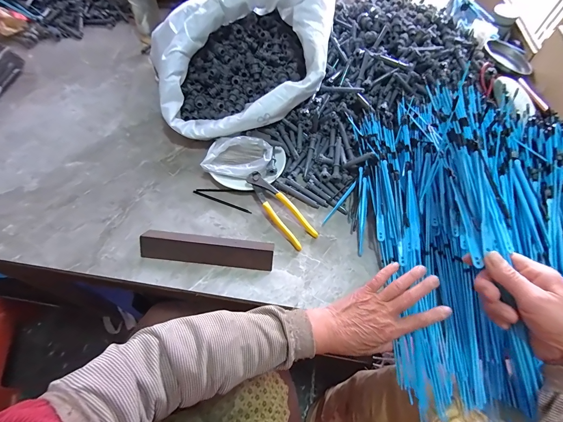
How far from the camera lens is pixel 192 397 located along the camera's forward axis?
306 millimetres

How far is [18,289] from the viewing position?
1.134 m

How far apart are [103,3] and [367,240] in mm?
1155

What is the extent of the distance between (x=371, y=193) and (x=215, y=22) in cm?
48.6

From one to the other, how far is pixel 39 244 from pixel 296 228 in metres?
0.433

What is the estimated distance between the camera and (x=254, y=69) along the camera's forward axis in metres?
0.618

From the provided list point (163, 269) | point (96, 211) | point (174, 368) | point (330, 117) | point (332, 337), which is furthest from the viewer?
point (330, 117)

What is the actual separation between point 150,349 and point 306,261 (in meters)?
0.264

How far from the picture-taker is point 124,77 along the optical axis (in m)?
0.726

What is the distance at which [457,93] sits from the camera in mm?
636

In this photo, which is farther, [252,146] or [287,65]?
[287,65]

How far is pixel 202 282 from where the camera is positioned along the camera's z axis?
0.443 meters

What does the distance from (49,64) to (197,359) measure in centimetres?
89.3

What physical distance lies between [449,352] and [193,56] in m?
0.728

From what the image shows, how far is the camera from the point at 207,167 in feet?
1.696

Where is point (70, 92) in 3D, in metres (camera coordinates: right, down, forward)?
(-0.512, -0.288, 0.674)

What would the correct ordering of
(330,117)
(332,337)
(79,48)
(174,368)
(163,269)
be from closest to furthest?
(174,368) < (332,337) < (163,269) < (330,117) < (79,48)

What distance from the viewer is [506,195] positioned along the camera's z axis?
0.448 metres

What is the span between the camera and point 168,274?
0.445 metres

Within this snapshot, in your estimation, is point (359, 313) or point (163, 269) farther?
point (163, 269)

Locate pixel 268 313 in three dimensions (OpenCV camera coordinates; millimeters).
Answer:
(-18, 141, 379)

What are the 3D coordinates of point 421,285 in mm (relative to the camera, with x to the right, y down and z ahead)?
(197, 105, 390)
